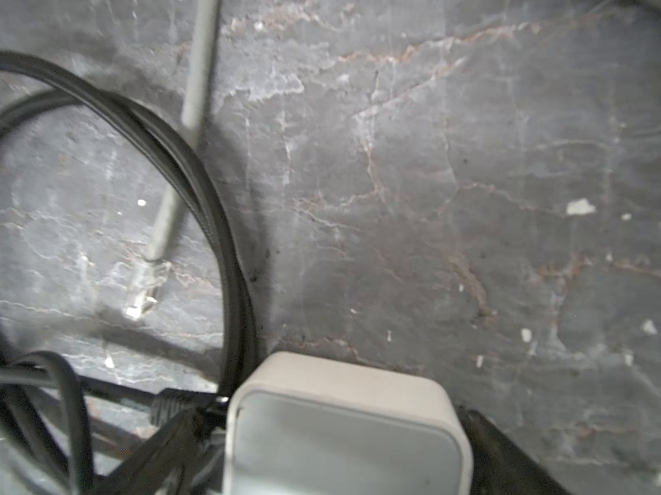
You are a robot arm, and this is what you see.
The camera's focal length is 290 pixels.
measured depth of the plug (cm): 12.1
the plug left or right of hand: left
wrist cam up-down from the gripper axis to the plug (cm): up: 2.3
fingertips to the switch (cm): 1.5
